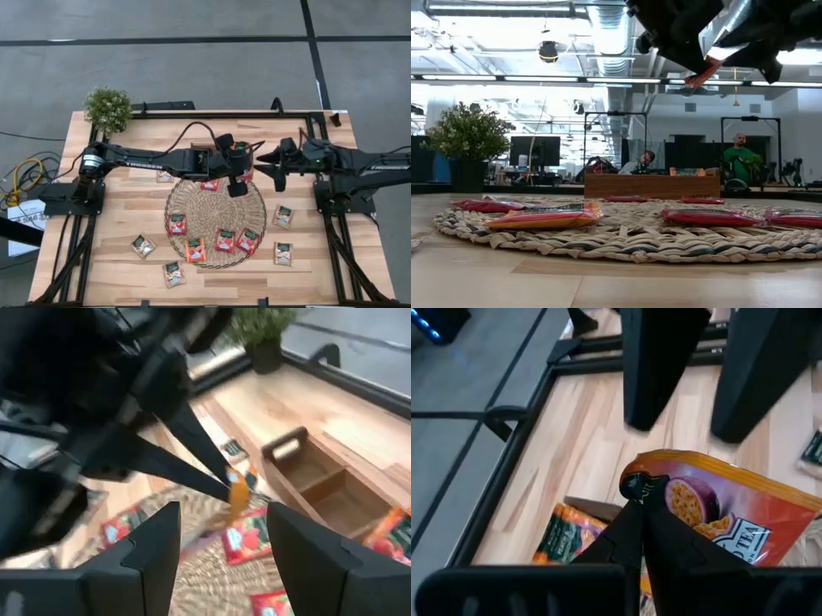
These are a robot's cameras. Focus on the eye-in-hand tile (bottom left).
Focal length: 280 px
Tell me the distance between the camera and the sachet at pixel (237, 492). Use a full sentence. The sachet at pixel (237, 492) has a depth from the camera of 133 mm.
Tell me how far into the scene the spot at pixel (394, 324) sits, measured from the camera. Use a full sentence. The range from the camera to the spot at pixel (394, 324) is 2284 mm.
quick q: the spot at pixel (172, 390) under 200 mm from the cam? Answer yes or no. yes
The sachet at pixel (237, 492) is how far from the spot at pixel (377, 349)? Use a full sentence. The estimated distance from the sachet at pixel (237, 492) to the spot at pixel (377, 349) is 2500 mm.
